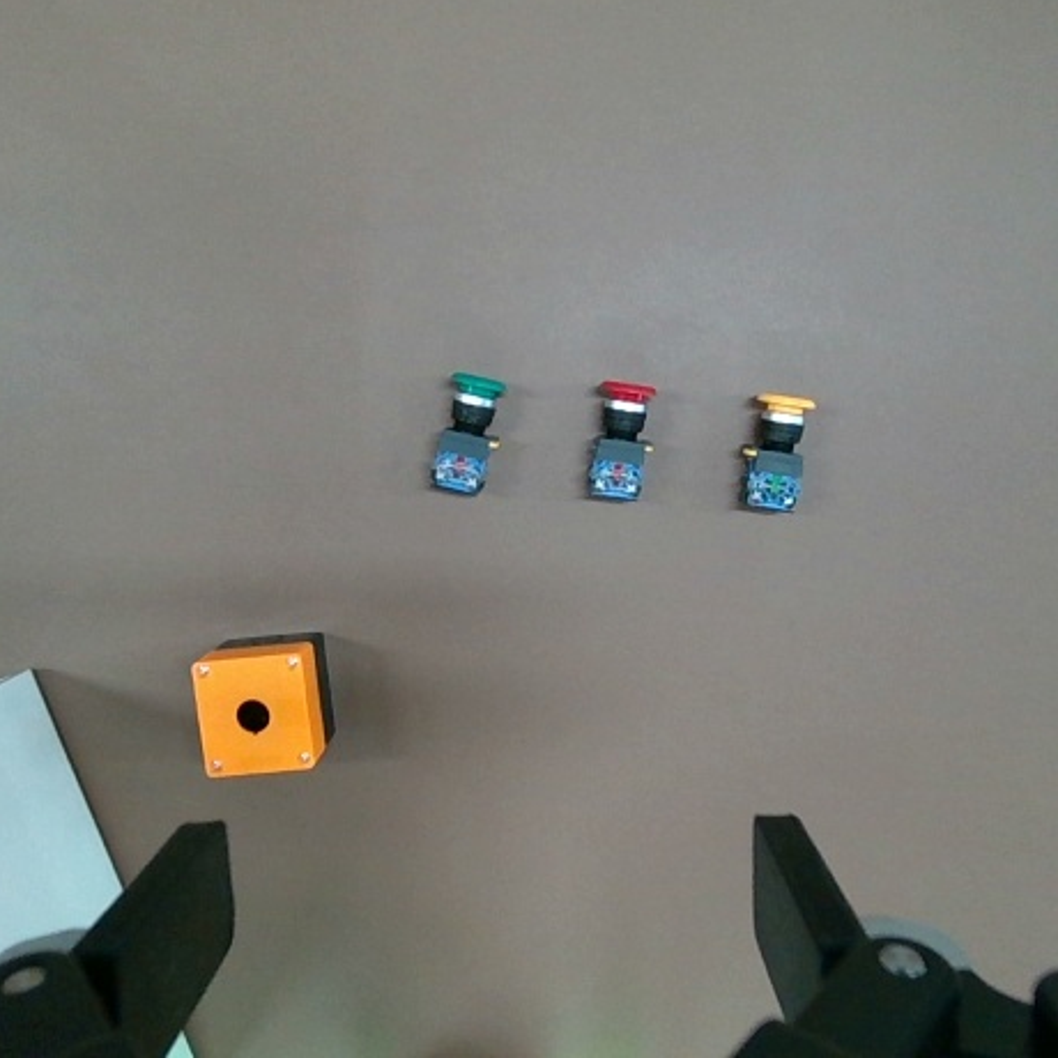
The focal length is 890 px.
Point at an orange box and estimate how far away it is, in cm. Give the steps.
Pixel: (261, 688)
Edge pixels: (198, 713), (329, 698)
Apparent size = √((329 − 198)² + (713 − 698)²) = 132 px
True size ≈ 8.3 cm
Distance from the camera = focal length × true size / apparent size = 890 × 8.3 / 132 = 56.0 cm
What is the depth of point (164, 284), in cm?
61.0
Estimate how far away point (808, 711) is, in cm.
64.7
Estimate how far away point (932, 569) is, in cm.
63.7
